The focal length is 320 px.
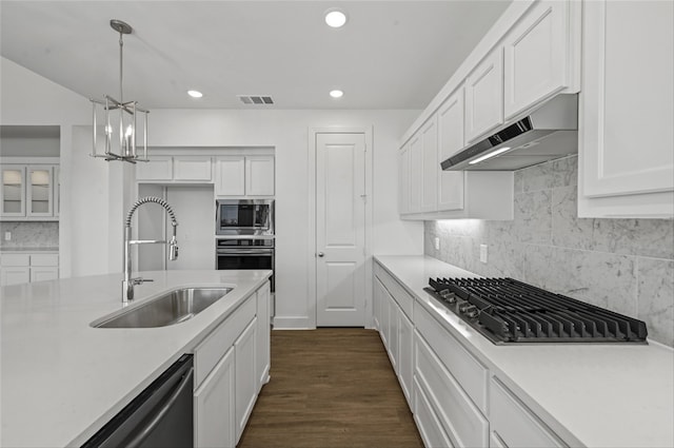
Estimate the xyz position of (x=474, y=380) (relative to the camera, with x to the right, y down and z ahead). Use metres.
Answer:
(0.50, 0.57, 1.17)

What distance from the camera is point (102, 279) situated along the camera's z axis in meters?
2.21

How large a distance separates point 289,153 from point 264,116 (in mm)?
563

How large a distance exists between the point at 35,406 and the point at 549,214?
219cm

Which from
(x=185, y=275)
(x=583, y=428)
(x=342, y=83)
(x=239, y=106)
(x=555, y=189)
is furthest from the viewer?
(x=239, y=106)

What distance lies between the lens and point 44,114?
3980mm

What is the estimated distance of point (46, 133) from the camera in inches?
178

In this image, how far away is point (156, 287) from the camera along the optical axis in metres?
2.04

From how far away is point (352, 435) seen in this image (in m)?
2.03

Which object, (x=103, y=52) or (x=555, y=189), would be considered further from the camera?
(x=103, y=52)

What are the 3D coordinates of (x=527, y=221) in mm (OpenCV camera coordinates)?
(1188, -13, 1997)

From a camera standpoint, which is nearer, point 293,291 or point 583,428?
point 583,428

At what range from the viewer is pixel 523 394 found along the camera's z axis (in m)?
0.83

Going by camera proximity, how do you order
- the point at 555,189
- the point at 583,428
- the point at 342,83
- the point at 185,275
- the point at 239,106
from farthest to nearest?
the point at 239,106, the point at 342,83, the point at 185,275, the point at 555,189, the point at 583,428

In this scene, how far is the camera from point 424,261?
3.48m

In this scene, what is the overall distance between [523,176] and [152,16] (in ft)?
8.98

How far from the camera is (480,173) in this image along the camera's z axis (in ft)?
6.95

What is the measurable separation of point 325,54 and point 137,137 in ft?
9.24

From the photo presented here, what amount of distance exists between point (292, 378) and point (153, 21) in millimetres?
2956

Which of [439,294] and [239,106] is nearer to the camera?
[439,294]

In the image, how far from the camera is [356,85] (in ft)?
11.0

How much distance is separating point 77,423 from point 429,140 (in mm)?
2721

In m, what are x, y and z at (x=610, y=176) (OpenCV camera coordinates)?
(0.80, -0.14, 0.93)
